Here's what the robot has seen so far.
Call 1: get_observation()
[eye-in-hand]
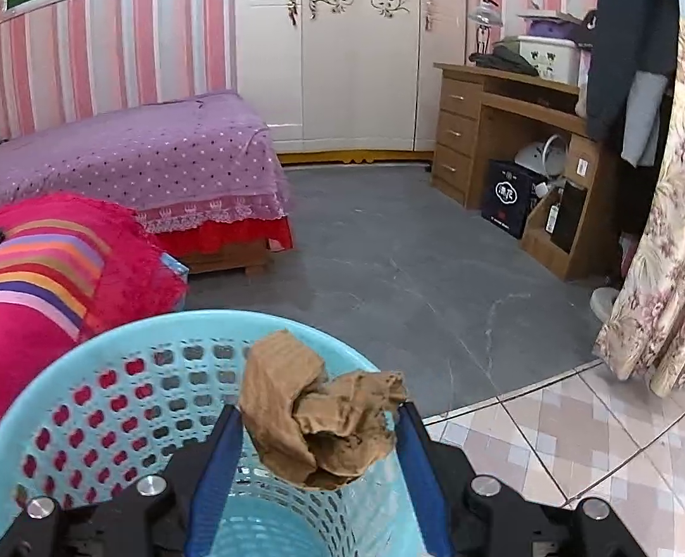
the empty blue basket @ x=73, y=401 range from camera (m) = 0.21
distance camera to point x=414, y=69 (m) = 2.34
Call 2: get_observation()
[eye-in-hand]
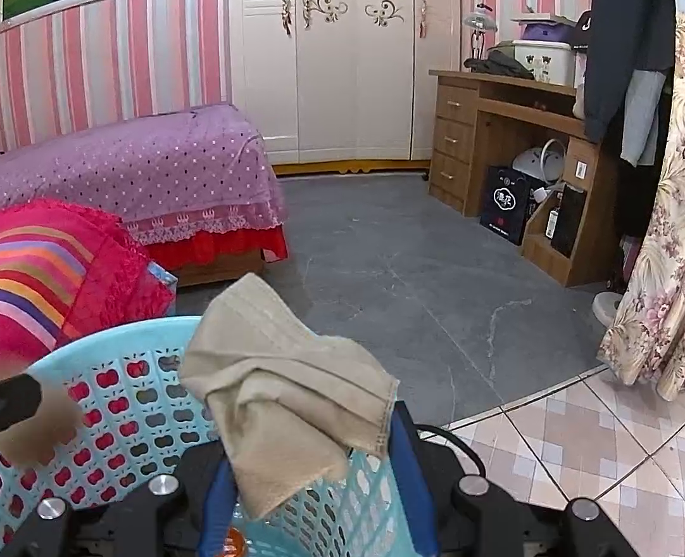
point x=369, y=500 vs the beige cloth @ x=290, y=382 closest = beige cloth @ x=290, y=382
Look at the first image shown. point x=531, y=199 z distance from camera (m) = 1.56
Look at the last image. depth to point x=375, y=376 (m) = 0.12
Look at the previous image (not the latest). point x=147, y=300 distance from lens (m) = 0.46
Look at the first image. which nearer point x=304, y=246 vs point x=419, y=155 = point x=304, y=246
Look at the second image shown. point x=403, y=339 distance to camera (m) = 1.04
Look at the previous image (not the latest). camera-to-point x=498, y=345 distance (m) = 1.02
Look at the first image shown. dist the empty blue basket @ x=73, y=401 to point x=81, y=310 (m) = 0.16
